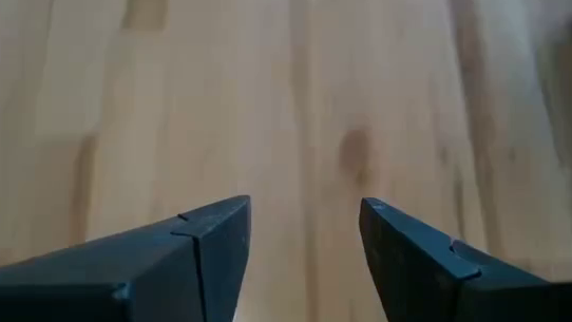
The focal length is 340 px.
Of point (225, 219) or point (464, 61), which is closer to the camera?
point (225, 219)

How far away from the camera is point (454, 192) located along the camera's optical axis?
18.5 cm

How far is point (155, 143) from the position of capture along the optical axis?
0.669 feet

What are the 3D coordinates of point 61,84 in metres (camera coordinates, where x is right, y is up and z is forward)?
(-0.148, 0.050, 0.218)

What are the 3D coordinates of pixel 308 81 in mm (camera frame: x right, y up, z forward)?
(14, 48, 206)

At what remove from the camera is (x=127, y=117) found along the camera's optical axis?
0.209 metres

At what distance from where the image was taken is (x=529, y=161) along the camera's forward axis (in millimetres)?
186

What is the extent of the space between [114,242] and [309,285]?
0.139 meters

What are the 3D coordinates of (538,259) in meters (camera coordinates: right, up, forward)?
(0.127, -0.049, 0.175)

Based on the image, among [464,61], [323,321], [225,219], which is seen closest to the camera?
[225,219]

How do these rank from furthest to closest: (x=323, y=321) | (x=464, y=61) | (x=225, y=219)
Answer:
(x=464, y=61), (x=323, y=321), (x=225, y=219)

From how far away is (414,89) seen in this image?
0.200 meters

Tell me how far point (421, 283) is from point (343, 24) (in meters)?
0.180

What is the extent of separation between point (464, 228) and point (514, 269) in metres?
0.129

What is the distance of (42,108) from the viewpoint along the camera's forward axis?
21.5 cm

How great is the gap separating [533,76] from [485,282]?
0.622ft

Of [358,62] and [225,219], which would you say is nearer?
[225,219]

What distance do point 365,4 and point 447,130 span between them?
9.4 centimetres

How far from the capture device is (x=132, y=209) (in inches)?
7.69

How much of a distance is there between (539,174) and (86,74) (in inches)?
10.89

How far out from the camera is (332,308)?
0.176m

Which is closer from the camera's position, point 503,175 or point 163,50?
point 503,175

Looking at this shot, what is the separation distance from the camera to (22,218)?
19.9 cm
